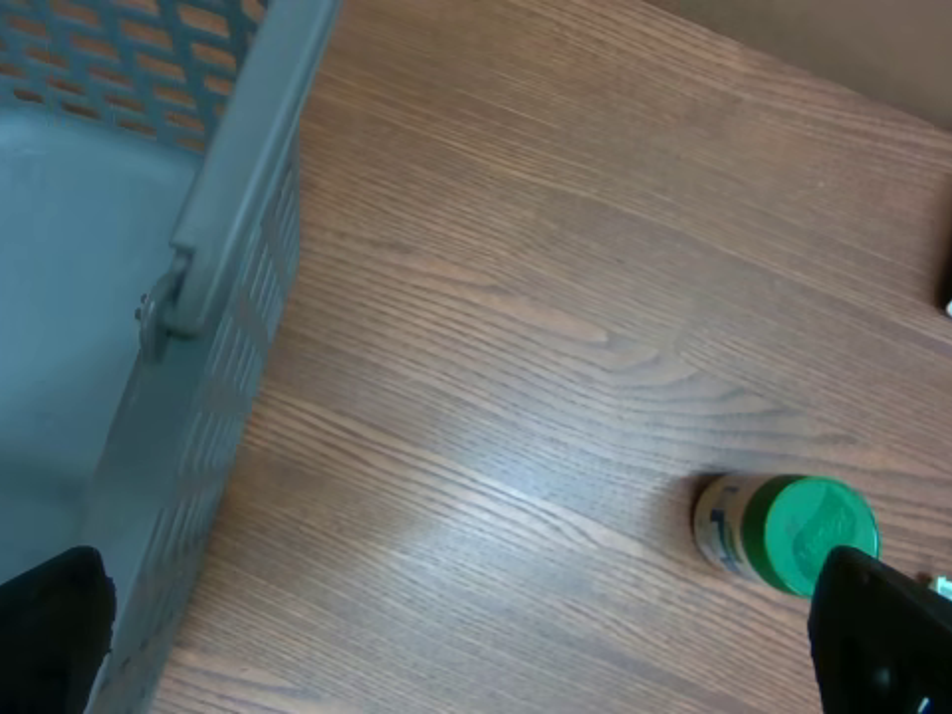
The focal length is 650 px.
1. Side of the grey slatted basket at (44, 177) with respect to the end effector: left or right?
Left
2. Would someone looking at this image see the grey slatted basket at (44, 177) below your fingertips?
No
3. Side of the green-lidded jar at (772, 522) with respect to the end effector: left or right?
Right
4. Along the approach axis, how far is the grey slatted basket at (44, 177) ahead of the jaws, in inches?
14.1 in
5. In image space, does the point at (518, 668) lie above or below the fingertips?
Below
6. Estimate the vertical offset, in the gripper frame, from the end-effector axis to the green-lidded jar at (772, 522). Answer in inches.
4.8 in down
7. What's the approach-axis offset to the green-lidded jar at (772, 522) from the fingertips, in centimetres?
15.7 cm
